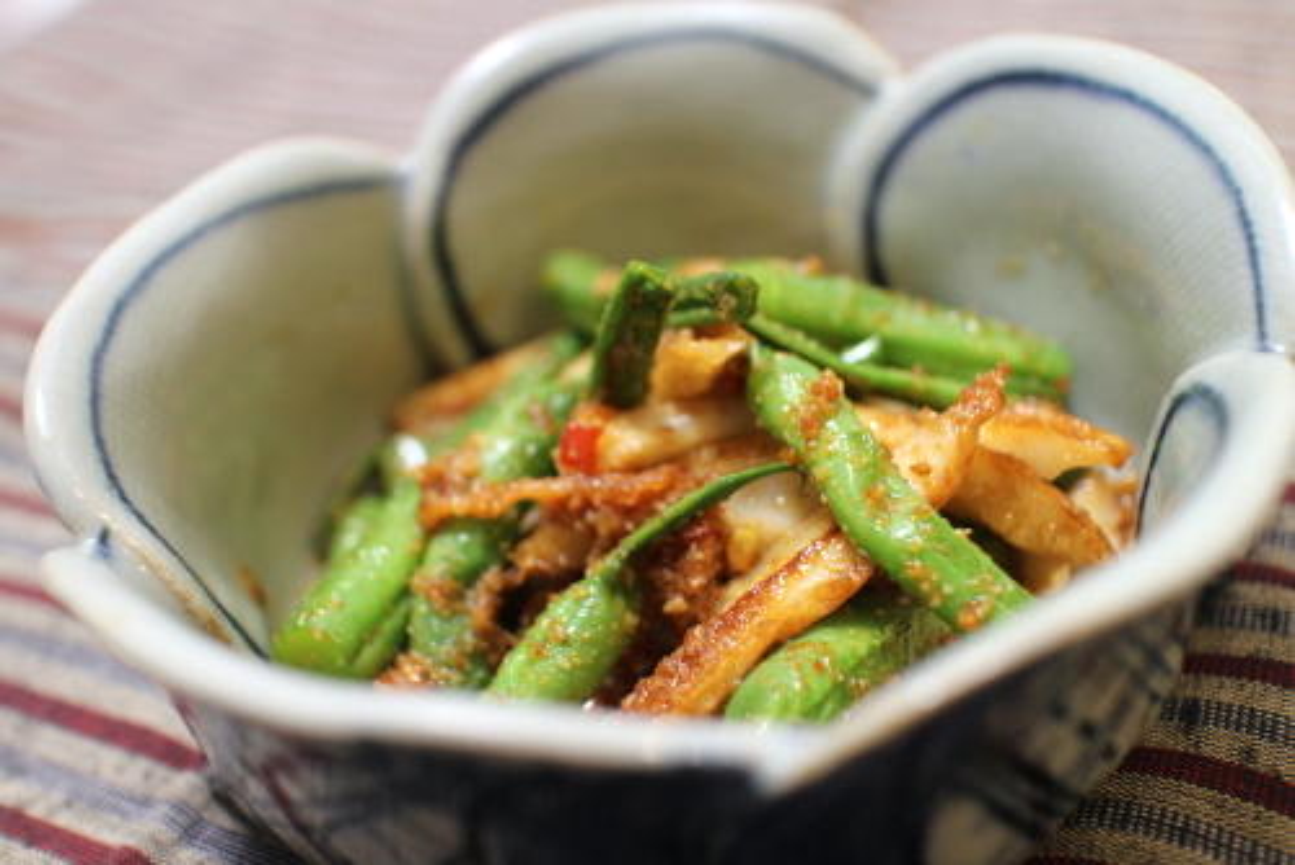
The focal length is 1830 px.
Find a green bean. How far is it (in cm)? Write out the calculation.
Location: (855, 325)
Endpoints: (550, 268), (1068, 361)
Size in pixels = sqrt((1068 - 550)^2 + (361 - 268)^2) = 526 px
Real size: about 5.2 cm
Distance from the camera = focal length * real size / size in pixels = 1830 * 5.2 / 526 = 18.1 cm
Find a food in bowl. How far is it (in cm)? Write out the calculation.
Location: (710, 501)
Endpoints: (283, 625), (1122, 438)
Size in pixels = sqrt((1122 - 283)^2 + (625 - 438)^2) = 860 px
Real size: about 7.8 cm
Distance from the camera = focal length * real size / size in pixels = 1830 * 7.8 / 860 = 16.6 cm
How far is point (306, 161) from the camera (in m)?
0.196
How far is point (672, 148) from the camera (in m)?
0.213
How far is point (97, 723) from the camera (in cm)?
18.3
